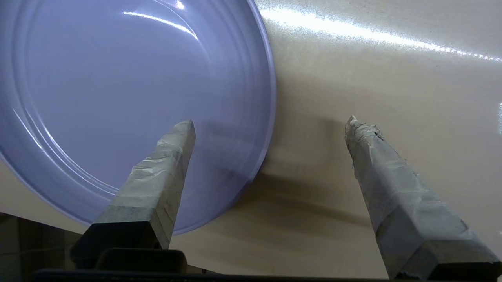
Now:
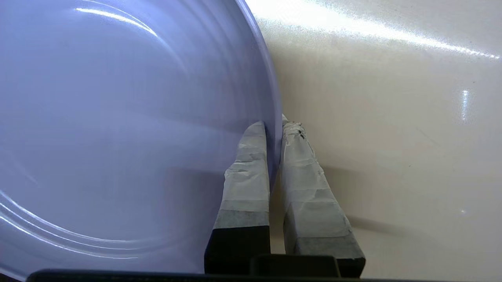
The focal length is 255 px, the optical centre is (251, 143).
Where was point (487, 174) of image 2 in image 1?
[453, 150]
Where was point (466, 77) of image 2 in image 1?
[425, 64]
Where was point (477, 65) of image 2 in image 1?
[433, 53]
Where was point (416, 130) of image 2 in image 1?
[386, 109]
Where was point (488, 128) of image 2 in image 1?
[449, 108]
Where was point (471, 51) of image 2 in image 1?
[426, 42]
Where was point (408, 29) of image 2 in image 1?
[373, 25]
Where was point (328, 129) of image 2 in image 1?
[311, 107]
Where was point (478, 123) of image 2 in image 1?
[440, 104]
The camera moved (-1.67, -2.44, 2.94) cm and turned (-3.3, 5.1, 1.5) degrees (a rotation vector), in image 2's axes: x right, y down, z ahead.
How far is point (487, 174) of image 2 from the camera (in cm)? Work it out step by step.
Match in image 1: (453, 150)
Lens distortion: small
Without the rotation = (453, 150) rotated by (3.3, -5.1, -1.5) degrees = (418, 131)
Shift in x = 418 − 487 = -69 px
Pixels from centre = 418 − 251 = 167 px
Depth = (focal length × move right − pixels from centre × move ahead) ÷ shift = (255 × (-1.67) − 167 × 2.94) ÷ (-69) = (-425.85 − 490.98) ÷ (-69) = -916.83 ÷ (-69) = 13.3 cm
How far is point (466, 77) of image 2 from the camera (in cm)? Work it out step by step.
Match in image 1: (425, 64)
Lens distortion: small
Without the rotation = (425, 64) rotated by (3.3, -5.1, -1.5) degrees = (394, 48)
Shift in x = 394 − 466 = -72 px
Pixels from centre = 394 − 251 = 143 px
Depth = (focal length × move right − pixels from centre × move ahead) ÷ shift = (255 × (-1.67) − 143 × 2.94) ÷ (-72) = (-425.85 − 420.42) ÷ (-72) = -846.27 ÷ (-72) = 11.8 cm
